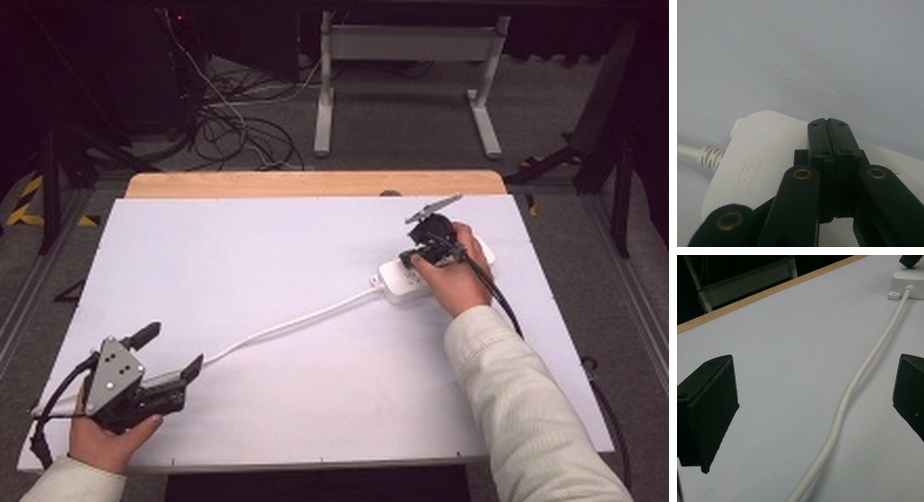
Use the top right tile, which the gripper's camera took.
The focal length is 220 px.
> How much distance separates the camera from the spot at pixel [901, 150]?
Roughly 0.143m
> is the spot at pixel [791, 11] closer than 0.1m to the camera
Nope
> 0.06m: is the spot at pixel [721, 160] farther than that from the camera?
Yep
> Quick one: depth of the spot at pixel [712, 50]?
Roughly 0.169m
